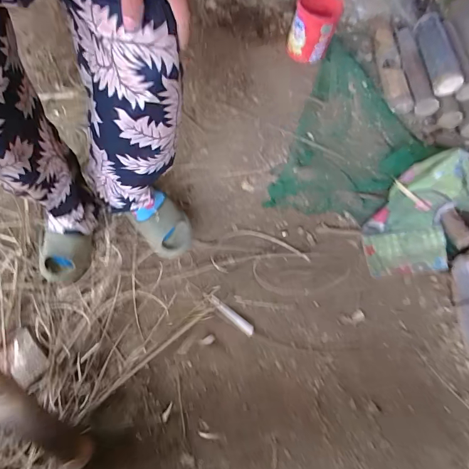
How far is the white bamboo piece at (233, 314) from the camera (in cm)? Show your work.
Edges: (207, 296), (254, 334)
Real span ~ 13.9 cm
Span in the image = sqrt((254 - 207)**2 + (334 - 296)**2) = 60 px
Focal length ~ 370 px
Depth = focal length * real span / span in the image = 370 * 13.9 / 60 = 85.7 cm
